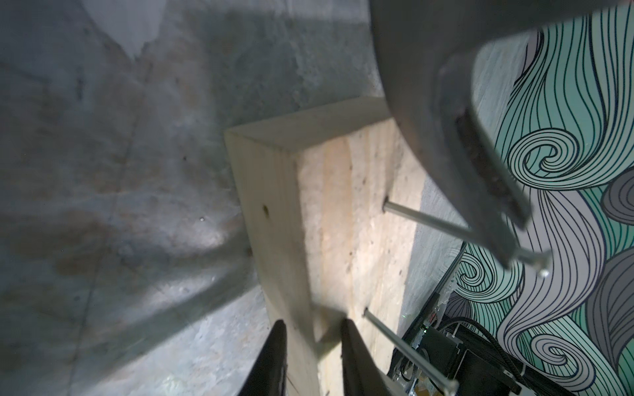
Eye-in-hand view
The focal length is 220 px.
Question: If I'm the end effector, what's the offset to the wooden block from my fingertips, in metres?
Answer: 0.002 to the right, 0.071 up and 0.008 back

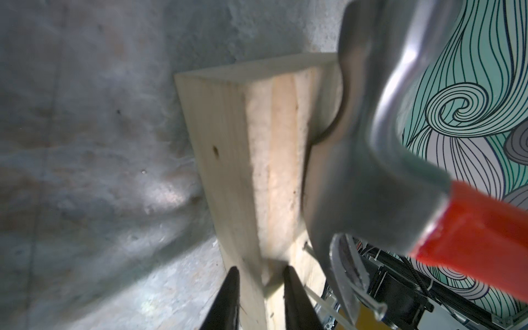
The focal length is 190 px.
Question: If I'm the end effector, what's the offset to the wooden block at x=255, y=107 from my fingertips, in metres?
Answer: 0.001 to the left, 0.080 up and 0.013 back

